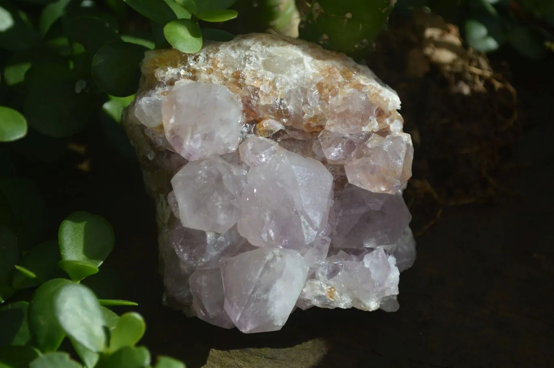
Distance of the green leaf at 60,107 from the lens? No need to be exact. ~301 millimeters.
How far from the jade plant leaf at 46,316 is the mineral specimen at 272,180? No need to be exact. ~84 millimeters.
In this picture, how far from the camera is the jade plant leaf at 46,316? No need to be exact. ~249 millimeters.
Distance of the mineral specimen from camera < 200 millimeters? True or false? False.
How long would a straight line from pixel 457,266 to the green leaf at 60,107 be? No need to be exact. ~166 millimeters.
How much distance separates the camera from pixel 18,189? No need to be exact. ~303 millimeters.
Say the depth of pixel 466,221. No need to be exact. ~347 millimeters.
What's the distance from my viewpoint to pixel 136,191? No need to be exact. ~343 millimeters.
